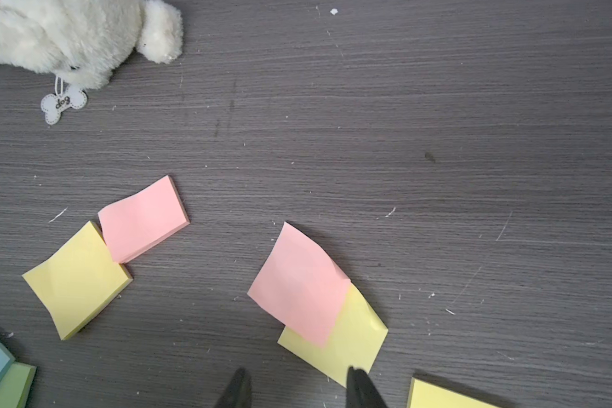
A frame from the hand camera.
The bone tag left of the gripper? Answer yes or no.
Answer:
Yes.
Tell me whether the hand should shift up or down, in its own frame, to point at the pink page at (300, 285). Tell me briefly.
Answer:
It's down in the gripper's frame.
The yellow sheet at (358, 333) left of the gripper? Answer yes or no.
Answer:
No.
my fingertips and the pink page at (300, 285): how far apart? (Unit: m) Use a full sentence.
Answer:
The straight-line distance between the gripper tips and the pink page at (300, 285) is 0.16 meters.
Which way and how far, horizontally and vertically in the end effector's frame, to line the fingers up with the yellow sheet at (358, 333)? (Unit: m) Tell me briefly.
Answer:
It's 0.04 meters right and 0.11 meters down.
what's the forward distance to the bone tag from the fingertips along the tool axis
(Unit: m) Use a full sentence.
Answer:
The bone tag lies ahead of the gripper tips, along the gripper axis, by 0.31 meters.
